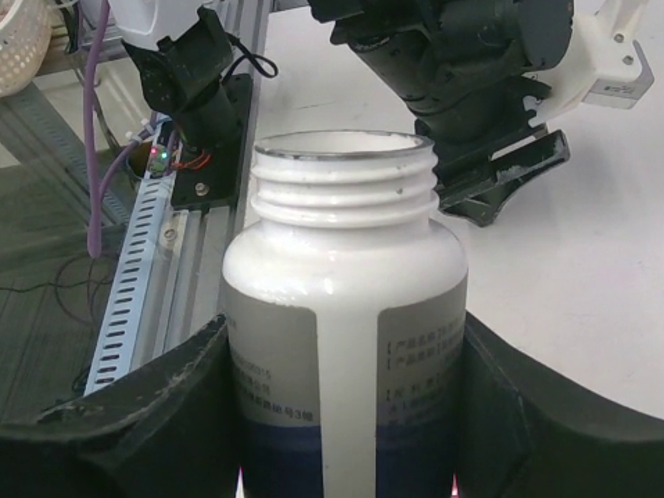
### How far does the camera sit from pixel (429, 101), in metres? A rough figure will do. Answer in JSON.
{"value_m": 0.33}

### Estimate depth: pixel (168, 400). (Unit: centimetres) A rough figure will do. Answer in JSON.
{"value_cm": 8}

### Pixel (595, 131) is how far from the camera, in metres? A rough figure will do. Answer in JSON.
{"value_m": 0.49}

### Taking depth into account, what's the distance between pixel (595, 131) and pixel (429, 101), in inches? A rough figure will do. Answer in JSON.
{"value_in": 9}

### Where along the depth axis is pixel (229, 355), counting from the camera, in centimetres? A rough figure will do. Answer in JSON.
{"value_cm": 11}

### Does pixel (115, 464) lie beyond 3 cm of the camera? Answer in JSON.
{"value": true}

